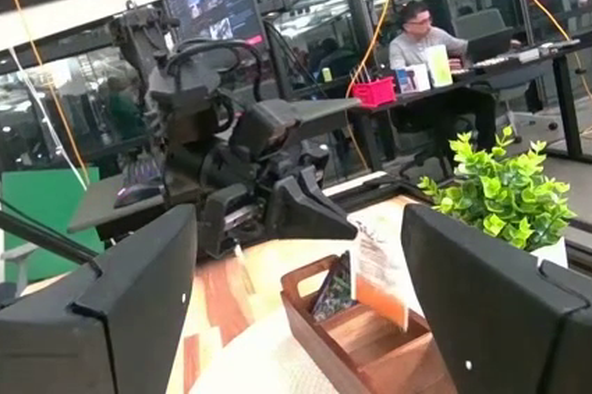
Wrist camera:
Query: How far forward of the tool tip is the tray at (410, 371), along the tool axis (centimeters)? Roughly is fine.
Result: Roughly 16 cm.
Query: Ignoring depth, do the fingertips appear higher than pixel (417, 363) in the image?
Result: Yes.
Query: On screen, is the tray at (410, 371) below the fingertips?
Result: Yes.
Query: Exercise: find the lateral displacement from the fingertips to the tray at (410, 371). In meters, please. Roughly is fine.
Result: About 0.09 m to the right.
